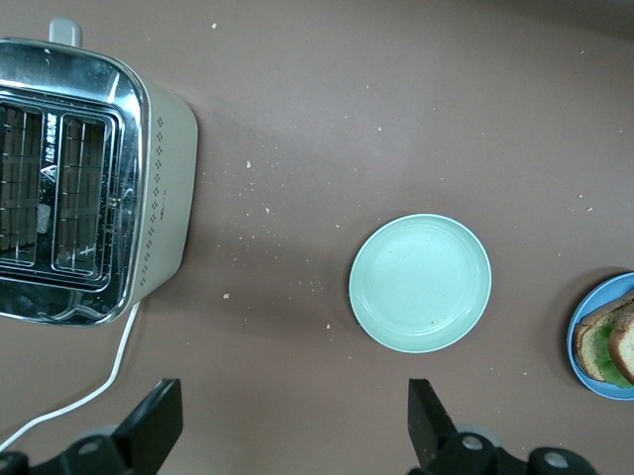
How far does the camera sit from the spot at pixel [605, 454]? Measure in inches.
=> approx. 24.2 in
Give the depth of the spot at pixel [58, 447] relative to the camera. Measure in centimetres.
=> approx. 57.1 cm
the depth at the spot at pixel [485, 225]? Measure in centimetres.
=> approx. 54.2 cm
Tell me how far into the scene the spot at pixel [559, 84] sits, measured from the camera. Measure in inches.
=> approx. 20.2 in
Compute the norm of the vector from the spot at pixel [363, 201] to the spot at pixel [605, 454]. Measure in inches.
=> approx. 22.5 in
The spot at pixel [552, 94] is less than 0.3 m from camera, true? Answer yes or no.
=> no
